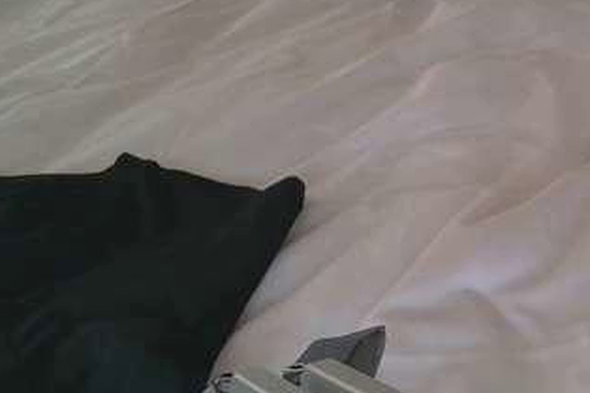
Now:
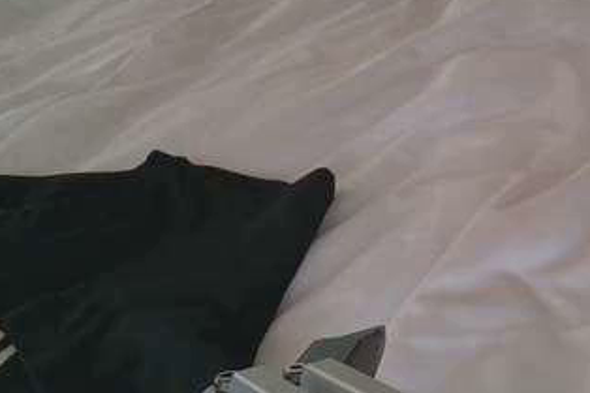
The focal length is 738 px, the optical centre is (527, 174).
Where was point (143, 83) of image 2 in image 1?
[119, 82]
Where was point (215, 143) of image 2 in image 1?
[187, 147]
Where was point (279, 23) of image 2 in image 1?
[261, 23]
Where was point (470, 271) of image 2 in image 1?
[434, 288]
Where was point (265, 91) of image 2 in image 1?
[242, 94]
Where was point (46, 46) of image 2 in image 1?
[23, 39]
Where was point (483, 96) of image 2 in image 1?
[461, 106]
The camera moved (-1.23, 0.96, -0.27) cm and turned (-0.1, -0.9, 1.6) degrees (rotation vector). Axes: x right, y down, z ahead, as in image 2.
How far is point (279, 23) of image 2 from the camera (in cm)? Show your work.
In image 1: (261, 23)
Lens distortion: small
Corrected for the turn = (261, 23) rotated by (0.1, 0.9, -1.6) degrees = (270, 30)
Parallax in x = 270 - 279 = -9 px, too small to triangulate
Depth ~ 101.5 cm
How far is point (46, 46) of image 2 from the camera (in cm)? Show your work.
In image 1: (23, 39)
Lens distortion: too large to triangulate
Depth ~ 96.2 cm
